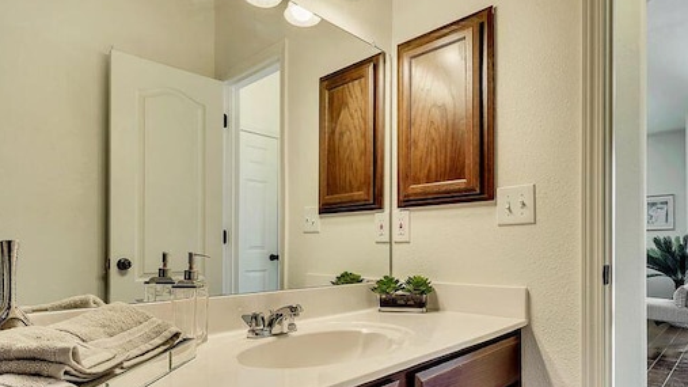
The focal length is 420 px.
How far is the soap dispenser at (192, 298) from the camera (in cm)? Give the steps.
Edge pixels: (189, 251), (189, 338)
Real size ≈ 21.4 cm
Size in the image = 338 − 251 = 87 px
Depth = focal length × real size ÷ size in the image = 420 × 21.4 ÷ 87 = 103.3 cm
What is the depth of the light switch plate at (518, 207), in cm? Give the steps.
Edge pixels: (515, 185), (515, 225)
Real size ≈ 12.7 cm
Size in the image = 225 − 185 = 40 px
Depth = focal length × real size ÷ size in the image = 420 × 12.7 ÷ 40 = 133.3 cm
